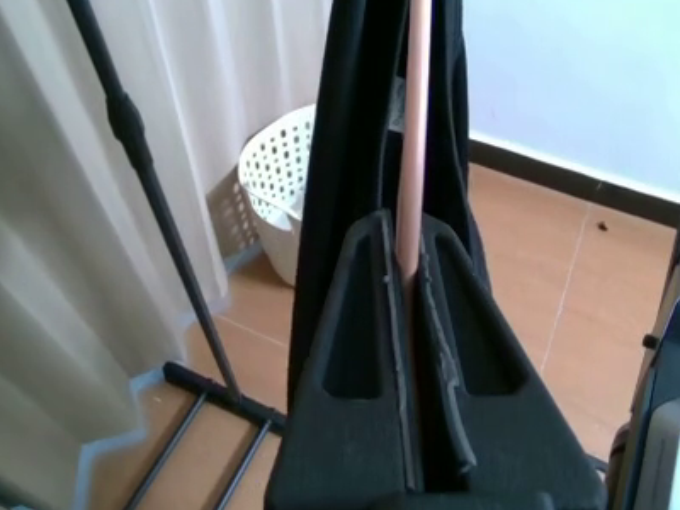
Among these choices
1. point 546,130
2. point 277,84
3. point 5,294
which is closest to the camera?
point 5,294

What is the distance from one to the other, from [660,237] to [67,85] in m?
1.549

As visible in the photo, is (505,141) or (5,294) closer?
(5,294)

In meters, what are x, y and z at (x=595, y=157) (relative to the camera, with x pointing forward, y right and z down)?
(1.588, 0.753, -0.289)

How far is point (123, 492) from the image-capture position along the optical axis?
116.7 cm

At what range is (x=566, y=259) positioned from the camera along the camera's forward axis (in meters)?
1.543

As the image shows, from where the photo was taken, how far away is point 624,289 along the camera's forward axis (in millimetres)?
1467

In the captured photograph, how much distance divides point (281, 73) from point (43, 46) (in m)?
0.638

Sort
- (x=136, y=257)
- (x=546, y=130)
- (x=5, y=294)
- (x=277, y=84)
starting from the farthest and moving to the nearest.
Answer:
(x=546, y=130), (x=277, y=84), (x=136, y=257), (x=5, y=294)

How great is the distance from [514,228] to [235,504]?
1059 mm

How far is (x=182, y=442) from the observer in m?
1.227

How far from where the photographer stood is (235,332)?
1415 millimetres

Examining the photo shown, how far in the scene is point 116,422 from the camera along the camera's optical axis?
3.882ft

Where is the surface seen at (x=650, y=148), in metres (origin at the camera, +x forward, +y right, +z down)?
(1.476, 0.853, -0.293)

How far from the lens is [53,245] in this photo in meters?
0.861

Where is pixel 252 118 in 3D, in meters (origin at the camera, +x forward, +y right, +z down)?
(1.258, -0.198, -0.312)

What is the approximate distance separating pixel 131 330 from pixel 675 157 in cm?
143.9

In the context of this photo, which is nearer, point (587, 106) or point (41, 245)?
point (41, 245)

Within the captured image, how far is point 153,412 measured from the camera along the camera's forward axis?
1277 millimetres

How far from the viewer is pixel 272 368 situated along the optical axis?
1349mm

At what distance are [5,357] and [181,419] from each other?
48.8cm

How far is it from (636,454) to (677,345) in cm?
9.1
